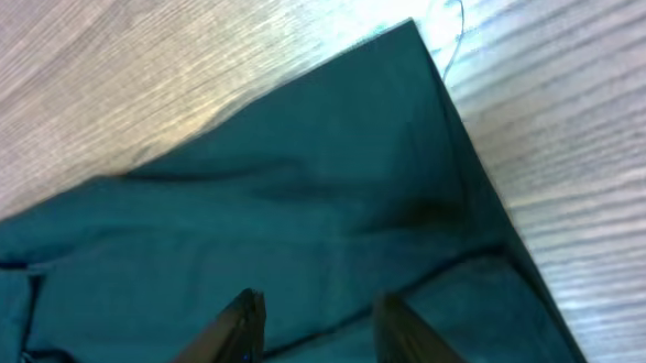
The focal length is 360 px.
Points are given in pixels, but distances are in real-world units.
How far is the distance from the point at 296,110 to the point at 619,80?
16.8 centimetres

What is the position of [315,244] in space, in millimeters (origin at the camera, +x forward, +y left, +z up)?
(244, 5, -43)

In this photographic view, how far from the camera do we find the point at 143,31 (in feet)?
0.804

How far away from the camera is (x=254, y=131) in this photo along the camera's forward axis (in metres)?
0.236

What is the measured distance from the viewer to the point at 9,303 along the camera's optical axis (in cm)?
36.4

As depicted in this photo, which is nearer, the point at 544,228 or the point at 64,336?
the point at 544,228

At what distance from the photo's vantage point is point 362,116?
21.2cm

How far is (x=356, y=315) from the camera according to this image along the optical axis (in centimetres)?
24.8

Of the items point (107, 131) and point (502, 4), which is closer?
point (502, 4)

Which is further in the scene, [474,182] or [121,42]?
[121,42]

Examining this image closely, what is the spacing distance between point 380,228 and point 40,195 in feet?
1.020

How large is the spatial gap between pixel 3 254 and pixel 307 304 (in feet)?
1.035

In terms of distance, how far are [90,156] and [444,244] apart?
0.281 meters

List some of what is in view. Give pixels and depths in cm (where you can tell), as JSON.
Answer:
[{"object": "loose thread", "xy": [452, 14]}, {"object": "garment", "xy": [299, 211], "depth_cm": 24.1}]

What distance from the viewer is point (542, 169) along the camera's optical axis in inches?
7.55

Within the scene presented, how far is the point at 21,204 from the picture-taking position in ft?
1.089

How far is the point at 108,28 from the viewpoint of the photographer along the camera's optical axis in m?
0.253

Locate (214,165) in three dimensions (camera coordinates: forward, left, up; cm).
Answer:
(25.2, 7.7, 1.1)
